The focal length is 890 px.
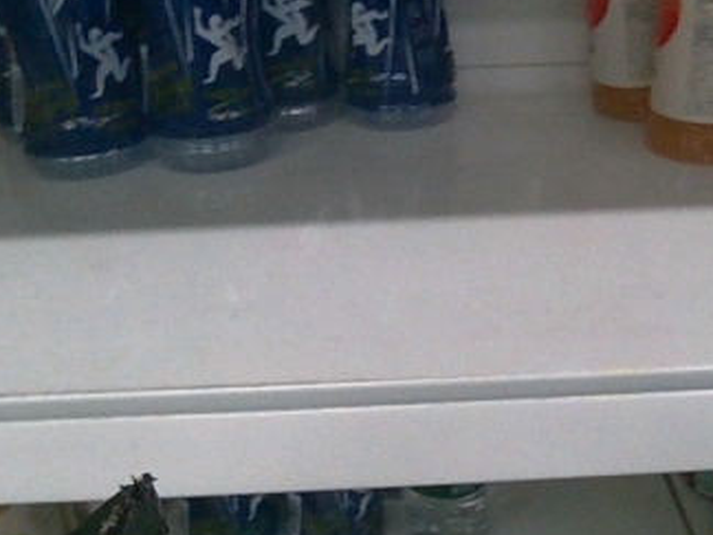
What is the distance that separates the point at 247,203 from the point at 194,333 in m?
0.125

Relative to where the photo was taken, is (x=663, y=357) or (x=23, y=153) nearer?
(x=663, y=357)

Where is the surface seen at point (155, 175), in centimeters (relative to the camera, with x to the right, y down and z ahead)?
(-10.8, -4.9, 49.5)

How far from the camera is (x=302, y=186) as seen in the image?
0.469 metres

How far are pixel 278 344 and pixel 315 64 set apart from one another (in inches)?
9.69

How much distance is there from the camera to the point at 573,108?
546mm

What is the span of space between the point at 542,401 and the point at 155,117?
286 millimetres

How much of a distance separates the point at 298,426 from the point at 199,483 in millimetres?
42

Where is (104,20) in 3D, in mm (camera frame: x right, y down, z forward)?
(-128, -126, 475)

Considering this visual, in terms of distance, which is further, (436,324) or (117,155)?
(117,155)

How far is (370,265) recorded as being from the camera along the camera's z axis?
38.5 cm

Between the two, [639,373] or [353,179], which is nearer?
[639,373]

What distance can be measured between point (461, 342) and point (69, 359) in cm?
14.3

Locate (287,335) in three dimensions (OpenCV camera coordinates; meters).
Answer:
(-0.026, 0.026, 0.337)

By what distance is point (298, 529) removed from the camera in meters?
0.611

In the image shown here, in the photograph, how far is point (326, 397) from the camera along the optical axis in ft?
1.001

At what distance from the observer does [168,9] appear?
0.455 m

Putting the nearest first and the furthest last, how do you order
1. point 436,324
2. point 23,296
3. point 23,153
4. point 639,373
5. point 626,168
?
point 639,373
point 436,324
point 23,296
point 626,168
point 23,153

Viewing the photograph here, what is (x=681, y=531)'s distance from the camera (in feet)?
2.002

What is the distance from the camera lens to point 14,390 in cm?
31.5

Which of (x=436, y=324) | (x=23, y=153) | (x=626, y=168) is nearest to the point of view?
(x=436, y=324)

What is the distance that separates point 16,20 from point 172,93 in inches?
3.20

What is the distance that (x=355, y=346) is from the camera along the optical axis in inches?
12.78
